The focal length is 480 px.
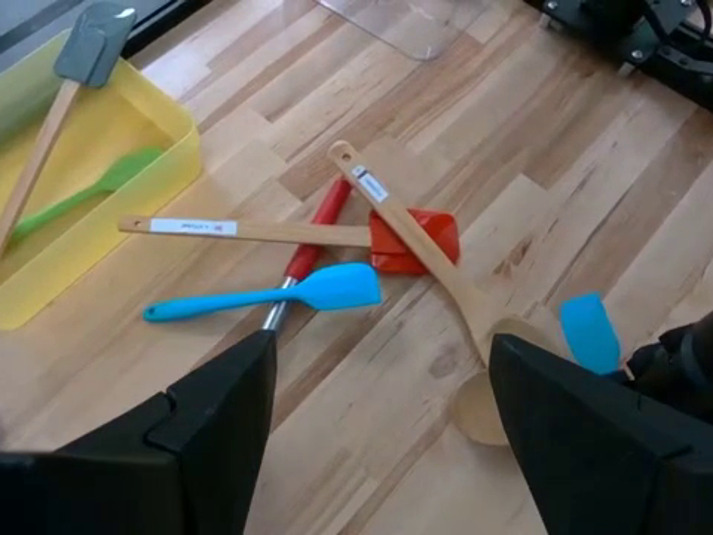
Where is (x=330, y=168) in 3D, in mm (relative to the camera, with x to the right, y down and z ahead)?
(-27, -99, 484)

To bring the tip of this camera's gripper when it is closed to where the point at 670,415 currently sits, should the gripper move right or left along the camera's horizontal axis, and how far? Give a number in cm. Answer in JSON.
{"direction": "right", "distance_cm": 3.8}

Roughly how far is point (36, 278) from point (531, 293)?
42.7cm

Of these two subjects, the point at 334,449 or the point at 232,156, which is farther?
the point at 232,156

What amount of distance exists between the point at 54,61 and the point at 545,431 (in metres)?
0.555

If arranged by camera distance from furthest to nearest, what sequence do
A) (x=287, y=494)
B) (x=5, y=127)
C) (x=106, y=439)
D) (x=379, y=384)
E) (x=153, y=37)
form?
(x=153, y=37) → (x=5, y=127) → (x=379, y=384) → (x=287, y=494) → (x=106, y=439)

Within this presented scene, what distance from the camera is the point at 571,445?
0.075 metres

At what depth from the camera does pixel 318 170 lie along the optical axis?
0.482m

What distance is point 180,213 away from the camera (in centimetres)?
45.6

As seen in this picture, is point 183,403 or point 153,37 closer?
point 183,403

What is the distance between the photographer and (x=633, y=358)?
1.089ft

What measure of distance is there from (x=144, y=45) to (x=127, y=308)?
1.024 ft

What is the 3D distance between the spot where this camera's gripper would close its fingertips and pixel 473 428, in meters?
0.302

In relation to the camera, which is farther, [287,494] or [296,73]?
[296,73]

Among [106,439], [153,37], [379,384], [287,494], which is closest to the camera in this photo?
[106,439]

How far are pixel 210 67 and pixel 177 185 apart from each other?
0.160 meters

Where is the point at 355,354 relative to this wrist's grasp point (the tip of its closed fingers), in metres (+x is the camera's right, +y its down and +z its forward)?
(-0.007, 0.055, 0.304)

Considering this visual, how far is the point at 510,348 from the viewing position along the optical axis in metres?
0.095

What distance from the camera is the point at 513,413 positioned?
0.094m

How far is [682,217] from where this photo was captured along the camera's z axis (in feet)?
1.575

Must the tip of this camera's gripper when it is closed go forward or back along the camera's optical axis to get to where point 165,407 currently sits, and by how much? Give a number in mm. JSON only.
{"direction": "back", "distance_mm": 42}

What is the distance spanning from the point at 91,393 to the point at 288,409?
0.544 feet

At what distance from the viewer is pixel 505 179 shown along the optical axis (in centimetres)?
48.8

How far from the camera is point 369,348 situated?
416mm

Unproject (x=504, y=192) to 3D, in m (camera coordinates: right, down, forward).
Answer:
(0.145, -0.074, 0.482)

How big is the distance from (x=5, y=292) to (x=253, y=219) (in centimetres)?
21.1

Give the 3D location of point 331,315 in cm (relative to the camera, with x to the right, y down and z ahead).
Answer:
(-2.2, 4.3, 42.5)
